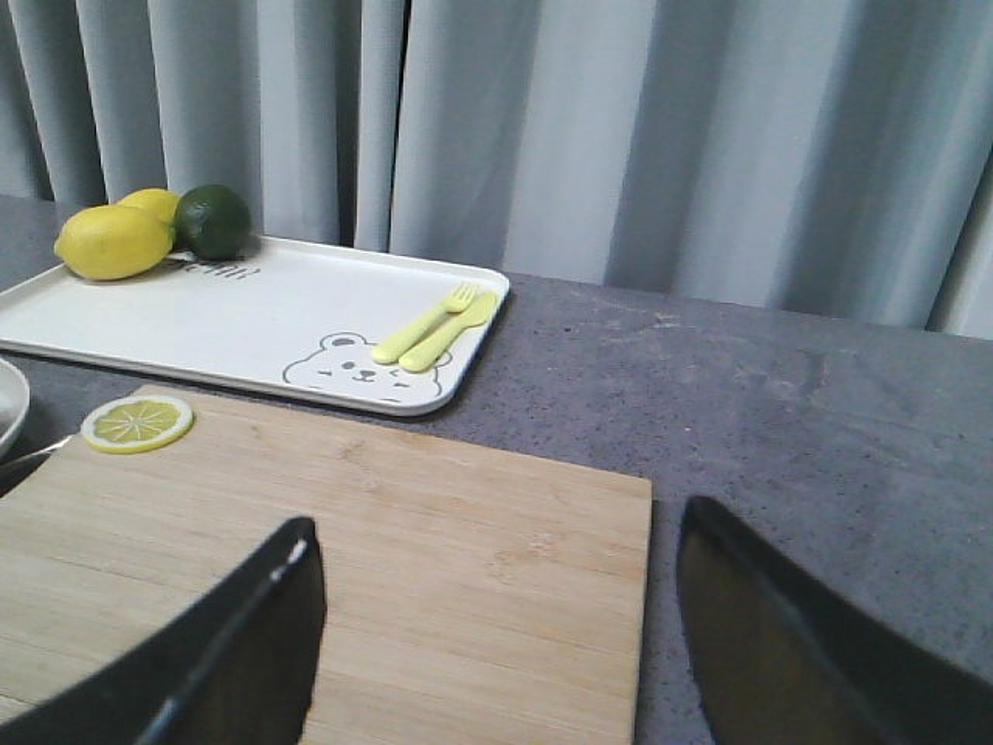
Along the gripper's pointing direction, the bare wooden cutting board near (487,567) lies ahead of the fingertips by 21.0 cm.
